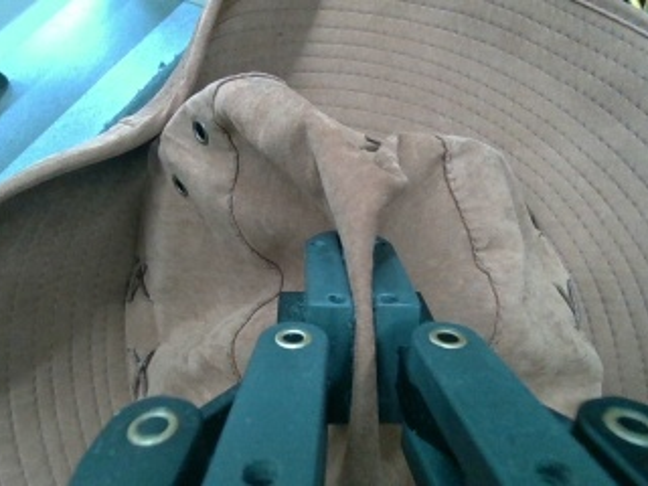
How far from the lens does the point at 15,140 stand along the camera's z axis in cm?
145.0

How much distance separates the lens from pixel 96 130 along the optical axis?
4.634 ft

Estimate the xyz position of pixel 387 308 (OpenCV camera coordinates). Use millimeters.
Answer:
(12, 12, 84)

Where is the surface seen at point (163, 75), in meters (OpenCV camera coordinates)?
(-0.561, -0.582, 1.488)

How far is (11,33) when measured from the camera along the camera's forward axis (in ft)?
3.866

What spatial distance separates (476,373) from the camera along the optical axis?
0.066 meters

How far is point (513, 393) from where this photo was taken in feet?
0.204

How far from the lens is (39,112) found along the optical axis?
149.7 centimetres

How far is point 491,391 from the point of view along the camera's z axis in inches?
2.45

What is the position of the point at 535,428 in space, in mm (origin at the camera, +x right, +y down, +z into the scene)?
(26, 23, 56)

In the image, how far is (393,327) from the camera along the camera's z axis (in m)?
0.083

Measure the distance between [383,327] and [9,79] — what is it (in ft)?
6.753

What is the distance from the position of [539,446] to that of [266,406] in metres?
0.034

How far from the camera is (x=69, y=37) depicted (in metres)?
1.675
